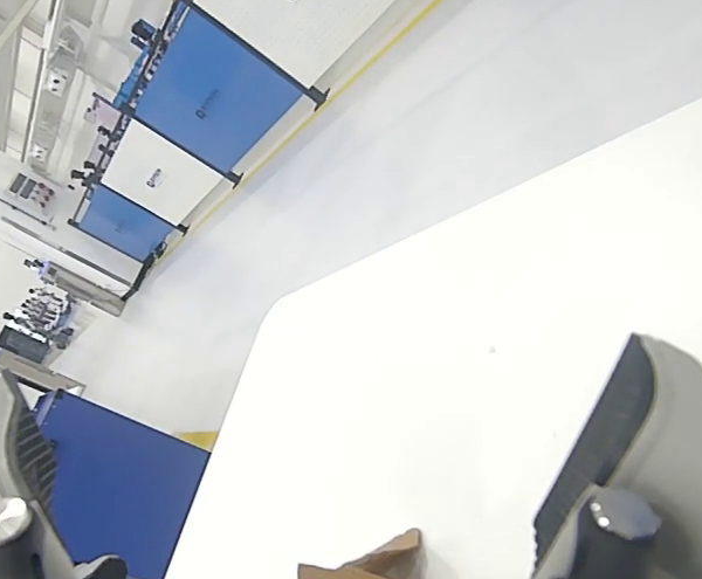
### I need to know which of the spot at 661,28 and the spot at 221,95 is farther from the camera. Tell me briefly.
The spot at 221,95 is the more distant one.

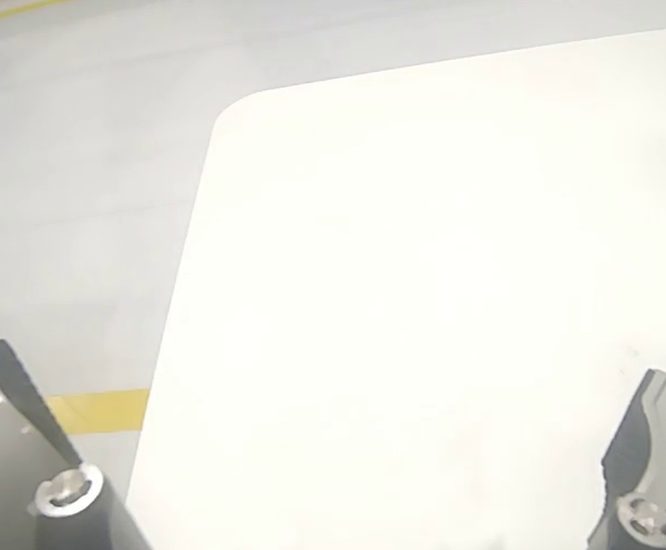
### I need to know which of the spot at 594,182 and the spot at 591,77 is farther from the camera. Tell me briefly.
The spot at 591,77 is the more distant one.

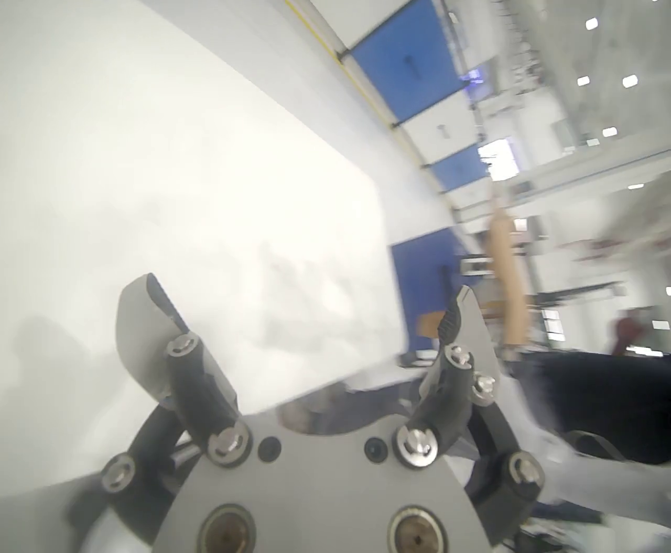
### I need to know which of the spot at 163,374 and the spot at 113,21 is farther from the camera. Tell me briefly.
The spot at 113,21 is the more distant one.

